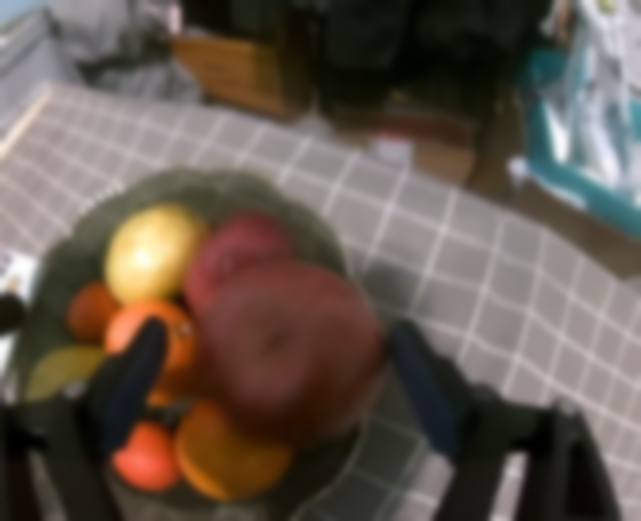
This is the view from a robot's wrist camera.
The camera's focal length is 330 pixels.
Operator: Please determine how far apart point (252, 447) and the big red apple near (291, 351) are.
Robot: 0.063 metres
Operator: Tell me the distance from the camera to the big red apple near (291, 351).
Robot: 0.103 metres
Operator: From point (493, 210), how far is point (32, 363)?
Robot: 0.347 metres
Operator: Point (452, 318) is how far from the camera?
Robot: 0.191 metres
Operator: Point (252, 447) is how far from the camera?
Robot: 0.129 metres
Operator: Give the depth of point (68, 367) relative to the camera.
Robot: 0.144 metres
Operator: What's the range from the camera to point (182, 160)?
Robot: 0.256 metres
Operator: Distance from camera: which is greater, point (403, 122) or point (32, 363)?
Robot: point (403, 122)
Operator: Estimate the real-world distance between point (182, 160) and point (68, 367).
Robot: 0.191 metres
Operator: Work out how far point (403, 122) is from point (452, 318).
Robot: 0.500 metres
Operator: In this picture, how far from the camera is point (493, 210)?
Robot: 0.216 metres
